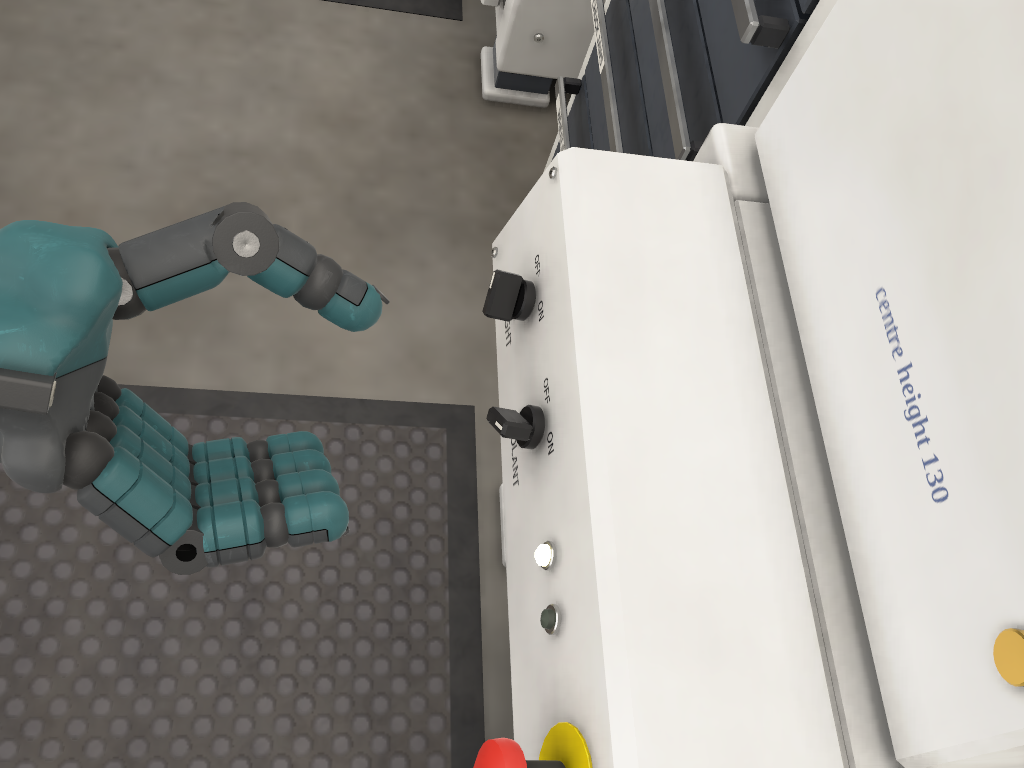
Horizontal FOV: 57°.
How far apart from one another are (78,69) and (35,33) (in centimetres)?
9.4

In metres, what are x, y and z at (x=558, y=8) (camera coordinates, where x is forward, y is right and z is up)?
(1.394, 0.069, 0.556)

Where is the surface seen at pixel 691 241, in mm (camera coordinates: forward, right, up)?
(579, 111, 88)

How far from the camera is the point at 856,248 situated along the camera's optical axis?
0.500 meters

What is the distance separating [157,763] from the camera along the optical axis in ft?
3.188

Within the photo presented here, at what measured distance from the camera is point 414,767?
102.3 cm

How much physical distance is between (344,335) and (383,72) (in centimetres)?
50.7

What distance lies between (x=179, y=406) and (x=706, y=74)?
0.738 m

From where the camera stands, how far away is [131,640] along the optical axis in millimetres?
1023

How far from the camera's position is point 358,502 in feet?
3.790

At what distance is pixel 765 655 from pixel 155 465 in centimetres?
31.4

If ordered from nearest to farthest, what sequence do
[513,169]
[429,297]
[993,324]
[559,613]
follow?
[993,324], [559,613], [429,297], [513,169]

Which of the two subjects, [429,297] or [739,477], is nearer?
[739,477]

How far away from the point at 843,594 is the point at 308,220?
1.039m

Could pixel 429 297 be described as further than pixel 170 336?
Yes

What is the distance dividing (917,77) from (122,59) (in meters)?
1.290

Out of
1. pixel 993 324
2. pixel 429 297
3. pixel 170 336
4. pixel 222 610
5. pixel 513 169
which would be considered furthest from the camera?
pixel 513 169

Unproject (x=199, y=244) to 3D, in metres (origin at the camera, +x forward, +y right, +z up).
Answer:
(0.447, -0.149, 0.066)

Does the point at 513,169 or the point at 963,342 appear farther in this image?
the point at 513,169

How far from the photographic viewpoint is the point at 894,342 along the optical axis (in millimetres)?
462

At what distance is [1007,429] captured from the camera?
1.259 feet

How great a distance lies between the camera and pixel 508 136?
151.8cm

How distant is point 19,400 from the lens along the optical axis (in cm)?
38.9
